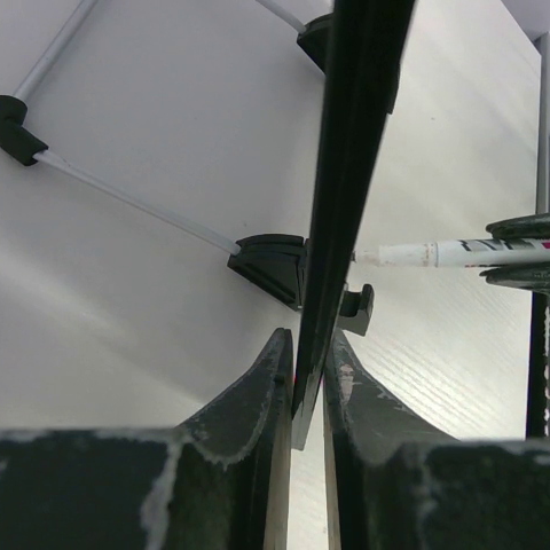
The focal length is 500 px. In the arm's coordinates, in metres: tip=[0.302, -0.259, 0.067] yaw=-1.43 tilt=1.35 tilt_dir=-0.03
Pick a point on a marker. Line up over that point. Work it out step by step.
Marker: pixel (489, 252)
Spot straight below the gripper: (217, 375)
Error right in the picture ≈ 0.059 m
Error up in the picture ≈ 0.035 m
Picture right, in the arm's axes = (cos(yaw), sin(yaw)) = (cos(-1.43), sin(-1.43)) = (0.140, -0.990)
Picture up, in the arm's axes = (-sin(yaw), cos(yaw)) = (0.990, 0.140)
Move = error right × picture right + error up × picture up = 0.059 × (0.140, -0.990) + 0.035 × (0.990, 0.140) = (0.043, -0.054) m
Target = tip + move = (0.302, -0.259) + (0.043, -0.054) = (0.345, -0.313) m
Length of the move = √(0.043² + (-0.054)²) = 0.069 m
Already lined up (within 0.02 m)? 0.069 ≥ 0.02, so no
